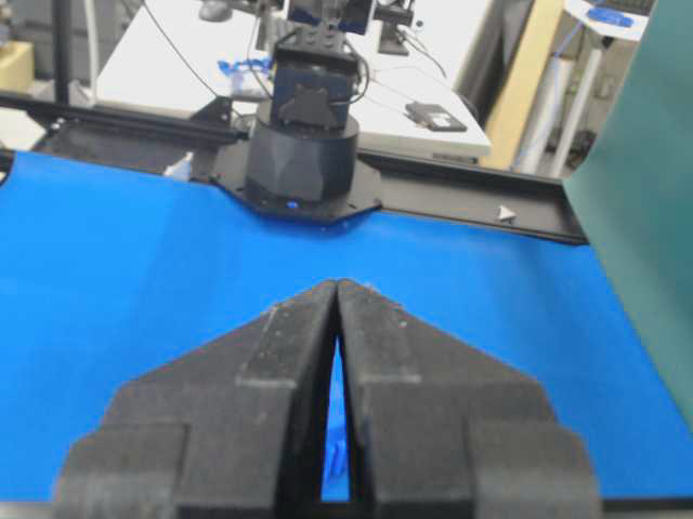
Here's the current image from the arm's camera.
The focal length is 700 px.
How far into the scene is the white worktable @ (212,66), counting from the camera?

Roughly 1211 mm.

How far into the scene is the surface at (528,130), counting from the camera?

Roughly 2514 mm.

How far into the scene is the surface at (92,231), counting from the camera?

Roughly 690 mm.

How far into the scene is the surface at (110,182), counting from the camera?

Roughly 782 mm.

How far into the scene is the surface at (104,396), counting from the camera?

Roughly 508 mm.

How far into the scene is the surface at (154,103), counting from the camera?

Roughly 1018 mm.

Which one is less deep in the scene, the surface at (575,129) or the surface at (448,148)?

The surface at (448,148).

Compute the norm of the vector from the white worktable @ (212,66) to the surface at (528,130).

Roughly 1585 mm.

